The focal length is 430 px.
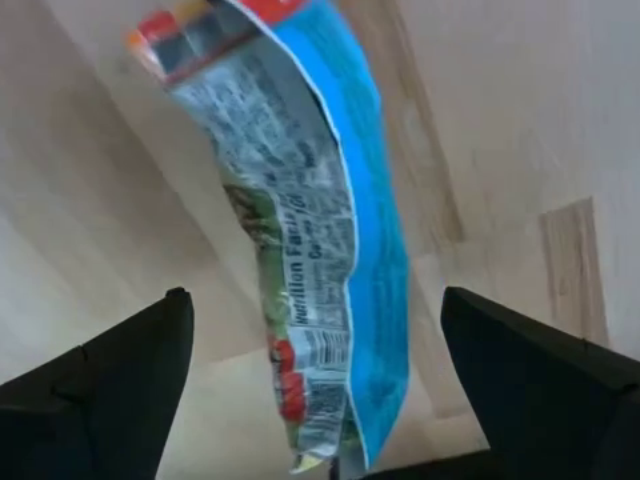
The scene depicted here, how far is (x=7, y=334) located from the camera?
0.125 meters

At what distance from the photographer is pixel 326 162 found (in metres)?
0.066

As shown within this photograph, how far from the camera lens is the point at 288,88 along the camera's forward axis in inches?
2.31

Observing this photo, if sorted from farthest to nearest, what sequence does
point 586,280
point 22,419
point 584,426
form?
1. point 586,280
2. point 584,426
3. point 22,419

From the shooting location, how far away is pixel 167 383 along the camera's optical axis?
0.280 ft

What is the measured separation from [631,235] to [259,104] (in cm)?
9.8

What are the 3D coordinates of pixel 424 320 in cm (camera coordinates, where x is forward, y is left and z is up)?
(12.4, -2.9, -2.3)

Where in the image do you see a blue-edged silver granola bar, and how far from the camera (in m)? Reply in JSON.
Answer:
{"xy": [323, 254], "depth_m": 0.089}

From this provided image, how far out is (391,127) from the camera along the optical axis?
0.304 feet

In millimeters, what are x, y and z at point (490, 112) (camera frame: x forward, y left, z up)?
(92, -35, 26)

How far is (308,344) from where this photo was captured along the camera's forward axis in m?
0.109

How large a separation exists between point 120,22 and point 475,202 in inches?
3.30

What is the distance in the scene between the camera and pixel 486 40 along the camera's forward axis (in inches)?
3.30

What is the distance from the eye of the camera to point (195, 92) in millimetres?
60

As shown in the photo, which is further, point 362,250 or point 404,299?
point 404,299

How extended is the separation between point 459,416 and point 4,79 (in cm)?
16.0
